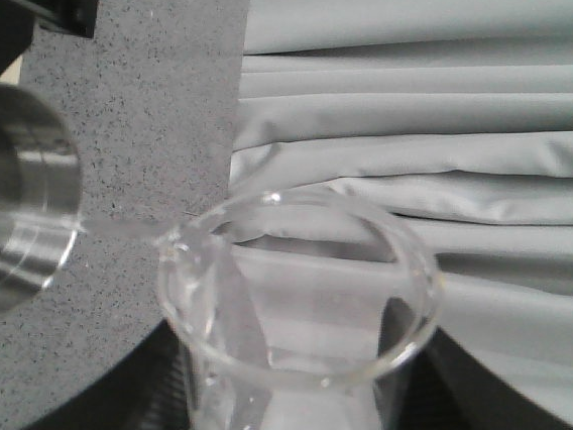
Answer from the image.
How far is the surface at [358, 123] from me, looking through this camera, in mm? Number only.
546
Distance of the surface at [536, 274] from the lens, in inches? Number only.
19
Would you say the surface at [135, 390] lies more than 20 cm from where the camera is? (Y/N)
N
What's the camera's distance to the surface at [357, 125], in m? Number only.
0.55
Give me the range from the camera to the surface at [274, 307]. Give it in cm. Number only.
12
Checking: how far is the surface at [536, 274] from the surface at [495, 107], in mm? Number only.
170
